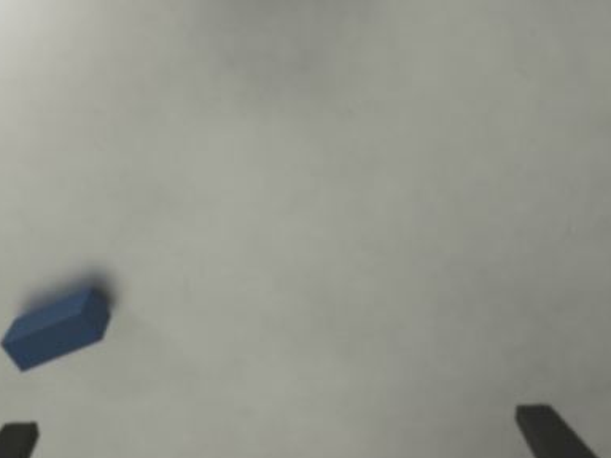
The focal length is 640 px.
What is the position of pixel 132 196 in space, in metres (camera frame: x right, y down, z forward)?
(-0.095, -0.018, 0.349)

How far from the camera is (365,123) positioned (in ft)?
1.12

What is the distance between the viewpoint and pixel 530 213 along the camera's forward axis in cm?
36.9

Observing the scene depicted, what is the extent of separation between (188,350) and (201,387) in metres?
0.03

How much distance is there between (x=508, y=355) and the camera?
16.14 inches

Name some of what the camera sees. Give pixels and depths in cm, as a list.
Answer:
- block (56, 329): 35.1 cm

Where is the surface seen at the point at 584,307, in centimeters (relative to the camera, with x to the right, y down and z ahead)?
(16.7, 4.8, 39.8)

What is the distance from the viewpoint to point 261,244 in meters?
0.37

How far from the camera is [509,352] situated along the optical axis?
1.342 ft

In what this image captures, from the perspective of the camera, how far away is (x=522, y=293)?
391 mm

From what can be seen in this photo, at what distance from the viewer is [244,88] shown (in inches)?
12.92

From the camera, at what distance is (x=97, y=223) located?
1.162 feet
